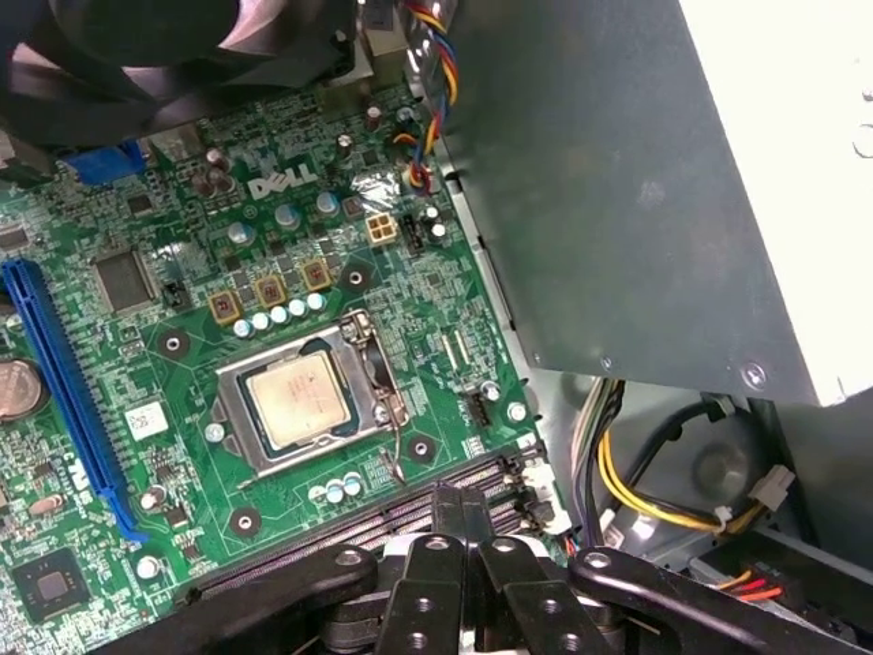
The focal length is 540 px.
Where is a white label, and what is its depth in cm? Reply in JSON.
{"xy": [146, 422], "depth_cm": 20.6}
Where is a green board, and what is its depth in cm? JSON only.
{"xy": [426, 300], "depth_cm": 22.5}
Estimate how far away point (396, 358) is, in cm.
22.3
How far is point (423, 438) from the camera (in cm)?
22.4
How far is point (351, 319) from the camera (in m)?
0.218
